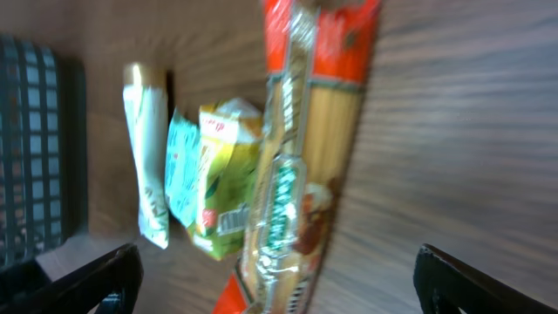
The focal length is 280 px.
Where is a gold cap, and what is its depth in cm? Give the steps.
Location: (142, 74)
Opposite edges: (124, 72), (165, 76)
Size in pixels = √((165 - 124)² + (76 - 72)²) = 41 px
Actual size ≈ 4.5 cm
Distance from the camera = focal length · actual size / size in pixels = 280 · 4.5 / 41 = 30.7 cm
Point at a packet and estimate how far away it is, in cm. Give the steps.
Location: (231, 122)
Opposite edges: (216, 258), (233, 99)
Size in pixels = √((233 - 216)² + (258 - 99)²) = 160 px
Actual size ≈ 13.9 cm
Distance from the camera = focal length · actual size / size in pixels = 280 · 13.9 / 160 = 24.3 cm
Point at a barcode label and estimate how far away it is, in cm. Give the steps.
Location: (231, 223)
Opposite edges: (228, 211), (238, 230)
Size in pixels = √((238 - 228)² + (230 - 211)²) = 21 px
Actual size ≈ 1.9 cm
Distance from the camera = focal length · actual size / size in pixels = 280 · 1.9 / 21 = 25.3 cm
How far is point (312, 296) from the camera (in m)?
0.247
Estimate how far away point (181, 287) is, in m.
0.363
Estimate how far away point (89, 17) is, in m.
0.477
